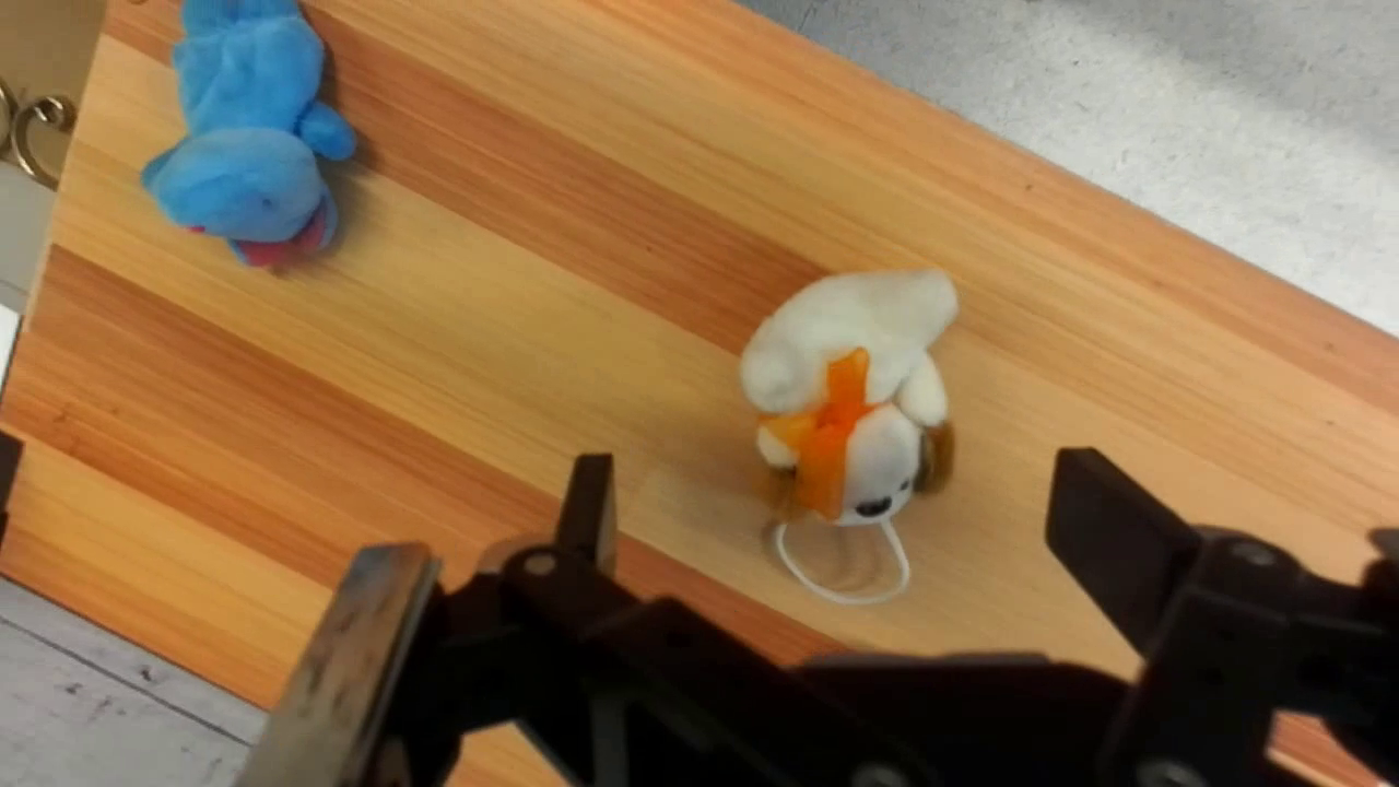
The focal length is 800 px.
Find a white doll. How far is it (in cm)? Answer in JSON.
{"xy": [843, 380], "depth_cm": 21.2}
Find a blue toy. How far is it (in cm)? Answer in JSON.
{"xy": [235, 184], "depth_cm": 18.8}
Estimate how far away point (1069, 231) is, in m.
0.218
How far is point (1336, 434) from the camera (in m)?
0.225
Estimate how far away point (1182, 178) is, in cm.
73.4
